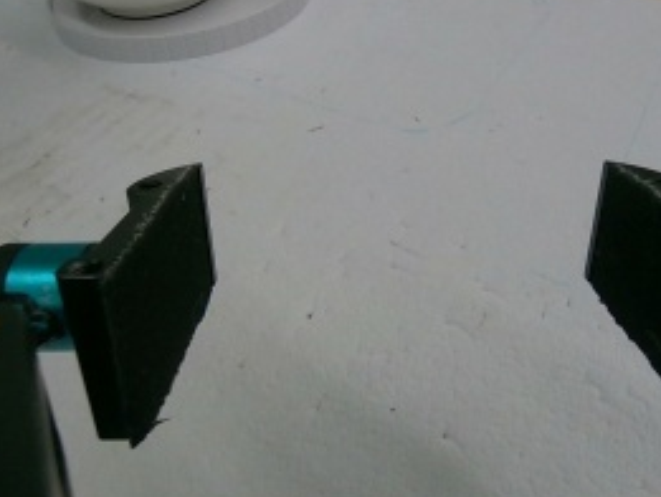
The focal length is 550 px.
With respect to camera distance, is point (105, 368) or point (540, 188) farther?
point (540, 188)

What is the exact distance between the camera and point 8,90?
305 millimetres

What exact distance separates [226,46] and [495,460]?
264mm

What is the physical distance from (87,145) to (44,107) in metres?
0.05

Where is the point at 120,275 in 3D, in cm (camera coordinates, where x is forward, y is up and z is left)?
(7.8, -0.4, 2.9)

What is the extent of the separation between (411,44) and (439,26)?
0.03m

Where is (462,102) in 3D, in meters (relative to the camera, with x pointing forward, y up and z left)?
(0.265, 0.072, -0.065)

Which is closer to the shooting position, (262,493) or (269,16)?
(262,493)

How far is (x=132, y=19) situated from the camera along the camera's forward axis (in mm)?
325

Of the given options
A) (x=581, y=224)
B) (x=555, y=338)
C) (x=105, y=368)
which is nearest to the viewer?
(x=105, y=368)

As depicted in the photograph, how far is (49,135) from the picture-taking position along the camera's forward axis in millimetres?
272

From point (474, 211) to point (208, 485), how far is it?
13.5 centimetres

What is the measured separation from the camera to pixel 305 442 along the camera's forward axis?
0.16 meters

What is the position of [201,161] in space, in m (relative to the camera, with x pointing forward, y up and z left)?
(0.250, 0.040, 0.058)

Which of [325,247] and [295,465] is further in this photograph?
[325,247]

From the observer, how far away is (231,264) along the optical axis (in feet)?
0.68

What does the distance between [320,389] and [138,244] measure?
100 mm

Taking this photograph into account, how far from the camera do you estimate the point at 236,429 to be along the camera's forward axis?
6.42 inches

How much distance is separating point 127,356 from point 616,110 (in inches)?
9.89

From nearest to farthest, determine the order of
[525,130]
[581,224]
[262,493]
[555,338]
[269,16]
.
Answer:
1. [262,493]
2. [555,338]
3. [581,224]
4. [525,130]
5. [269,16]

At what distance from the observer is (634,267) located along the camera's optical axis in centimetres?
9.6

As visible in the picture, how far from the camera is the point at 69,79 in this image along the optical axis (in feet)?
1.01

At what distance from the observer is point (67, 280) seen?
74mm
